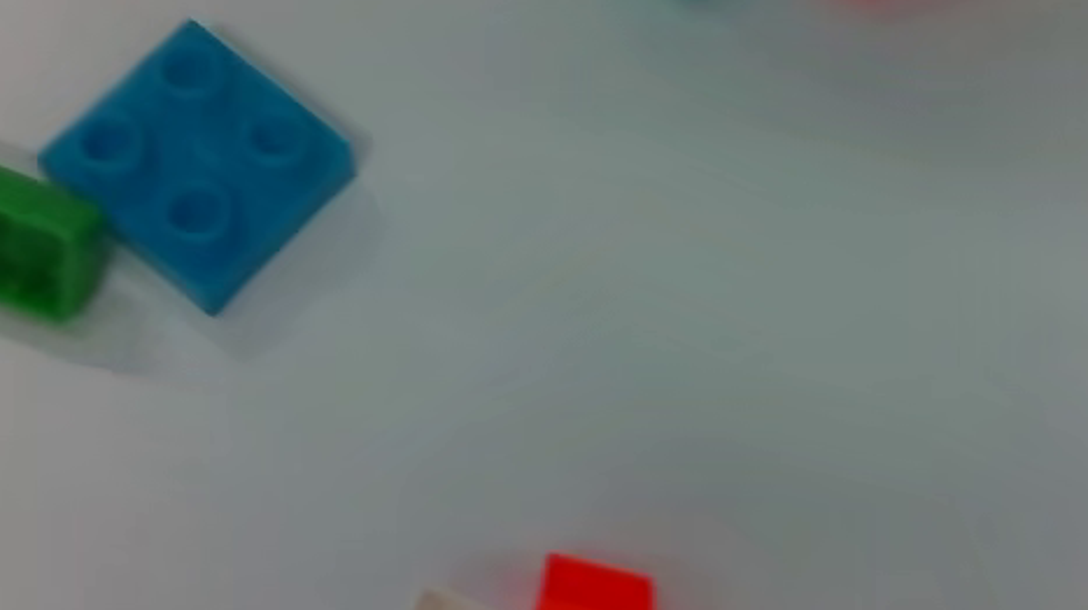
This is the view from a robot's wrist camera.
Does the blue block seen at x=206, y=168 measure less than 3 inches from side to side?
yes
